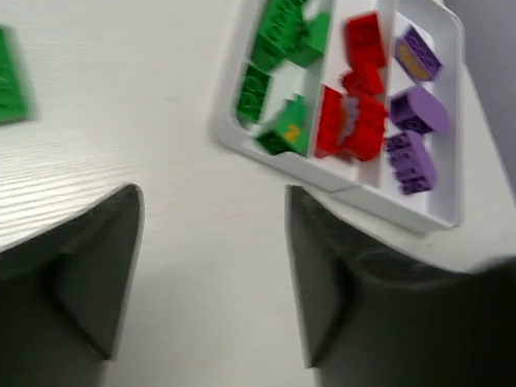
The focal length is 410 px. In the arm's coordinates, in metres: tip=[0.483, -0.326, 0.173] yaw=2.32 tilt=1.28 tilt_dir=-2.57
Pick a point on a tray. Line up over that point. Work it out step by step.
Tray: at (237, 83)
Where the gripper would land: (109, 240)
Gap right in the image ≈ 0.075 m
Gap up in the image ≈ 0.119 m
Image right, in the arm's axes = (cos(yaw), sin(yaw)) = (cos(2.32), sin(2.32)) = (-0.681, 0.732)
Image up, in the arm's axes = (-sin(yaw), cos(yaw)) = (-0.732, -0.681)
Move = gap right * image right + gap up * image up = 0.075 * (-0.681, 0.732) + 0.119 * (-0.732, -0.681) = (-0.138, -0.026) m
New position = tip + move = (0.483, -0.326) + (-0.138, -0.026) = (0.345, -0.352) m
Length of the move = sqrt((-0.138)^2 + (-0.026)^2) = 0.140 m
Lined up before moving (within 0.02 m)? 0.140 >= 0.02, so no
